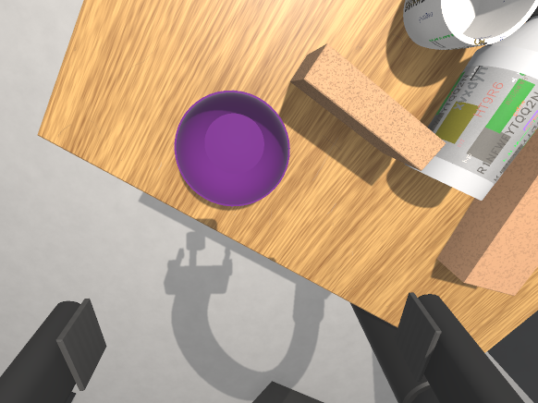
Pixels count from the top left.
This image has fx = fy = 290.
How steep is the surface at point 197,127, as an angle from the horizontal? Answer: about 54 degrees
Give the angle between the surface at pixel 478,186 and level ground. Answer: about 8 degrees
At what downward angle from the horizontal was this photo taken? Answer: about 69 degrees
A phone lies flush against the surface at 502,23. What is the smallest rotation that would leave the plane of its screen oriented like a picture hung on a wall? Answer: about 1 degree
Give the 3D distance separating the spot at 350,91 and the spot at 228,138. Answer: about 11.2 cm
